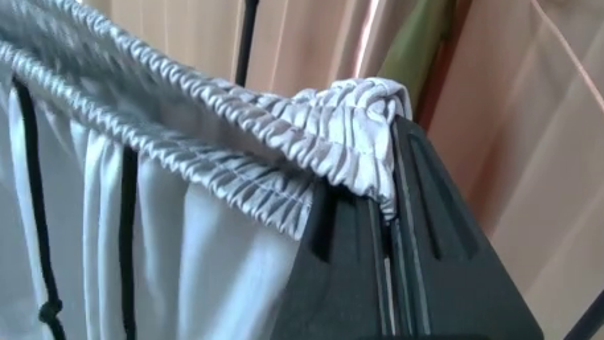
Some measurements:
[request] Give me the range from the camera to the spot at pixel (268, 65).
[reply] 1.042 metres.
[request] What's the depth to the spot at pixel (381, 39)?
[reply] 0.789 metres.
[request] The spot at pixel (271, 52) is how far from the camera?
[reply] 1.018 metres.
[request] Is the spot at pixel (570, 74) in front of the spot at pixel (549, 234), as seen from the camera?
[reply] Yep.
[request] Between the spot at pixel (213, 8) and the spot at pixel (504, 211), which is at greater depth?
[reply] The spot at pixel (213, 8).
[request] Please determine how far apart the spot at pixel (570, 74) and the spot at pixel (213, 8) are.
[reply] 0.815 metres.
